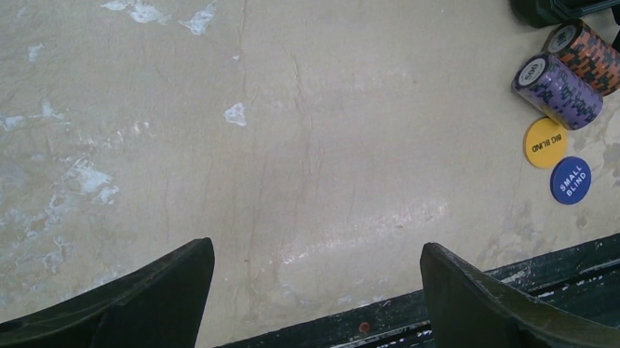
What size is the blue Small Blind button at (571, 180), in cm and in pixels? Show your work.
Real span ≈ 4.8 cm
Edge pixels: (571, 156), (571, 204)
Span in the image = 204 - 156 = 48 px
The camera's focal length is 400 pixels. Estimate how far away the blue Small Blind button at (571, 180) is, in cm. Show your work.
Depth = focal length × real span / span in the image = 400 × 4.8 / 48 = 40.0 cm
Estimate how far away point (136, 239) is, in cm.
29.6
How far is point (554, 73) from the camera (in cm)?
32.8
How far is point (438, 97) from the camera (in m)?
0.35
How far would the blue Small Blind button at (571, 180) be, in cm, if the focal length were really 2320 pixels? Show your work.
Depth = focal length × real span / span in the image = 2320 × 4.8 / 48 = 232.0 cm
